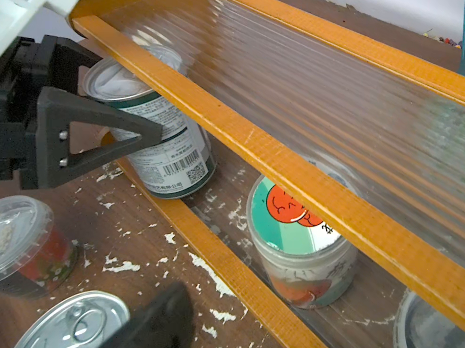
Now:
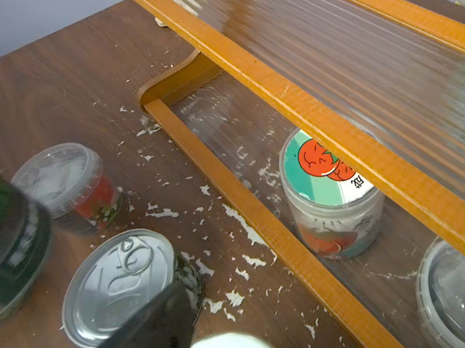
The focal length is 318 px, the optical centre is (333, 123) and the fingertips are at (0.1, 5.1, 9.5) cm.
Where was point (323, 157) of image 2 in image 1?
[292, 201]
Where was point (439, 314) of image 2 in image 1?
out of view
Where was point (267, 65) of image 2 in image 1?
[232, 108]
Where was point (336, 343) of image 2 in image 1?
out of view
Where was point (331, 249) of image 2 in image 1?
[304, 298]
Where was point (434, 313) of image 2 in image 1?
out of view
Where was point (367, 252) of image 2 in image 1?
[344, 298]
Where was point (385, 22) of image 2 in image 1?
[353, 61]
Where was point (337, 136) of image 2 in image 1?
[304, 184]
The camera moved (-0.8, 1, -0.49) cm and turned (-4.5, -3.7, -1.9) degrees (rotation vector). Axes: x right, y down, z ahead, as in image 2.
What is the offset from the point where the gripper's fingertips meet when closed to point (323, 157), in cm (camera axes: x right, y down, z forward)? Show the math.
In image 1: (292, 201)
Lens distortion: small, but non-square pixels can throw off triangulation
Estimated depth ≈ 23.9 cm
Right of the camera ≈ -0.8 cm
Down from the camera ≈ 2.4 cm
Offset = (right, down, depth) - fingertips = (-0.8, 2.4, 23.9) - (0.1, 5.1, 9.5) = (-0.9, -2.7, 14.4) cm
Would closing now pinch that exact spot? no
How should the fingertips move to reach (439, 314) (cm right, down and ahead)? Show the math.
In image 1: out of view, so can't triangulate
Estimated depth ≈ 19.3 cm
Right of the camera ≈ 6.4 cm
Down from the camera ≈ 10.8 cm
Offset = (right, down, depth) - fingertips = (6.4, 10.8, 19.3) - (0.1, 5.1, 9.5) = (6.3, 5.7, 9.8) cm
Would closing now pinch that exact spot? no
